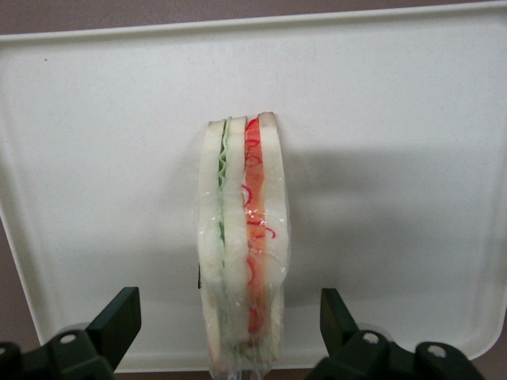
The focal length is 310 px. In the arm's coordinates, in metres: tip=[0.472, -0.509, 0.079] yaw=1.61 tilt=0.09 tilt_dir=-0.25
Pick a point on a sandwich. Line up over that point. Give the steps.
Sandwich: at (245, 246)
Where the gripper would land: (232, 292)
Error right in the picture: about 0.007 m
Error up in the picture: about 0.025 m
Picture right, in the arm's axes = (cos(yaw), sin(yaw)) = (cos(1.61), sin(1.61)) = (-0.039, 0.999)
Picture up, in the arm's axes = (-sin(yaw), cos(yaw)) = (-0.999, -0.039)
Move = error right * picture right + error up * picture up = 0.007 * (-0.039, 0.999) + 0.025 * (-0.999, -0.039) = (-0.025, 0.006) m
New position = tip + move = (0.472, -0.509) + (-0.025, 0.006) = (0.447, -0.503) m
Length of the move = sqrt((-0.025)^2 + 0.006^2) = 0.026 m
Lined up to begin with (within 0.02 m)? 0.026 >= 0.02, so no
